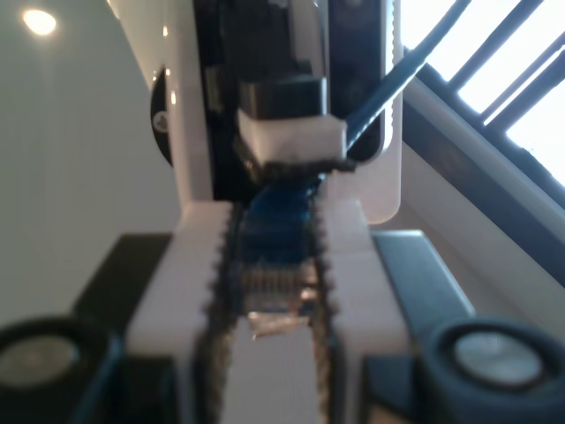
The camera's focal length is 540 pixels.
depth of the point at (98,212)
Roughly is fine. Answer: 1.7 metres
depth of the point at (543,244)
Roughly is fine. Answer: 2.6 metres
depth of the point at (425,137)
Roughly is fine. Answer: 2.9 metres
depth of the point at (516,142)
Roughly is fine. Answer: 2.9 metres
